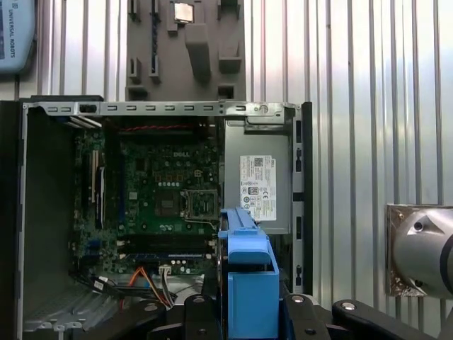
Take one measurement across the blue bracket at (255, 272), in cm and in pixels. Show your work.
True size ≈ 2.2 cm
Opposite edges: (228, 275), (278, 270)
Size in pixels = √((278 - 228)² + (275 - 270)²) = 50 px
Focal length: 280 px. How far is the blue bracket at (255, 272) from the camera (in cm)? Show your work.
Distance from the camera = focal length × true size / size in pixels = 280 × 2.2 / 50 = 12.3 cm
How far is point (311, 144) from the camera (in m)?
0.33
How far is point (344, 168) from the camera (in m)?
0.50
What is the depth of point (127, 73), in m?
0.48
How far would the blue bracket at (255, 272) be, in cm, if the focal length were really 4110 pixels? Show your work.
Distance from the camera = focal length × true size / size in pixels = 4110 × 2.2 / 50 = 180.8 cm
